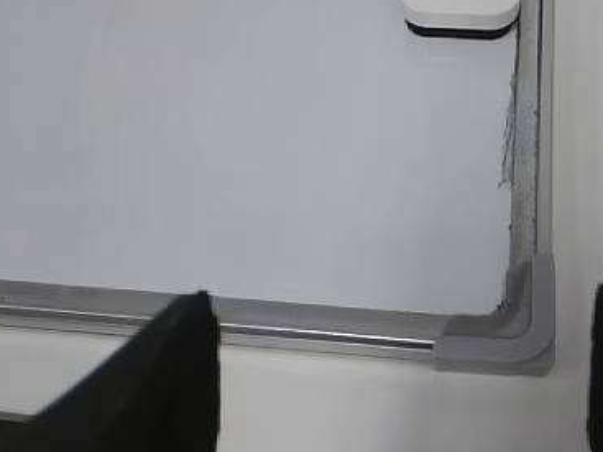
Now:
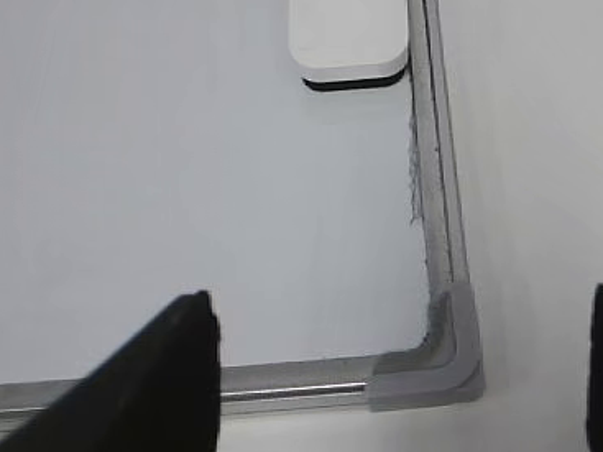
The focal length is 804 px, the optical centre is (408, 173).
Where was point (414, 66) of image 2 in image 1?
[523, 22]
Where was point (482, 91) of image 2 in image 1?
[591, 56]
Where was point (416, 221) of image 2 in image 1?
[505, 184]
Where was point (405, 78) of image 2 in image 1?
[511, 33]
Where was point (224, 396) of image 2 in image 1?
[293, 332]
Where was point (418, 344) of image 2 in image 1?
[491, 311]
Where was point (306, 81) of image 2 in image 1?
[409, 23]
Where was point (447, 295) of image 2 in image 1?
[528, 265]
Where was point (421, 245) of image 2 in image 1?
[507, 210]
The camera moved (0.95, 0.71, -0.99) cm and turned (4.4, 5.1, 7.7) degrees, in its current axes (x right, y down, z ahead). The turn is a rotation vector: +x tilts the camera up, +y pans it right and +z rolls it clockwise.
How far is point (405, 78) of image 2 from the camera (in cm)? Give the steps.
In image 1: (511, 33)
Lens distortion: small
Without the rotation = (511, 33) rotated by (-4.4, -5.1, -7.7) degrees = (423, 89)
Shift in x = 423 − 405 = 18 px
Pixels from centre = 423 − 408 = 15 px
Depth = (focal length × move right − pixels from centre × move ahead) ÷ shift = (804 × 0.95 − 15 × (-0.99)) ÷ 18 = (763.8 − (-14.85)) ÷ 18 = 778.65 ÷ 18 = 43.3 cm
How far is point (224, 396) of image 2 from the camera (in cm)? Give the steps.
In image 1: (293, 332)
Lens distortion: small
Without the rotation = (293, 332) rotated by (-4.4, -5.1, -7.7) degrees = (244, 420)
Shift in y = 420 − 396 = 24 px
Pixels from centre = 420 − 173 = 247 px
Depth = (focal length × move down − pixels from centre × move ahead) ÷ shift = (804 × 0.71 − 247 × (-0.99)) ÷ 24 = (570.84 − (-244.53)) ÷ 24 = 815.37 ÷ 24 = 34.0 cm
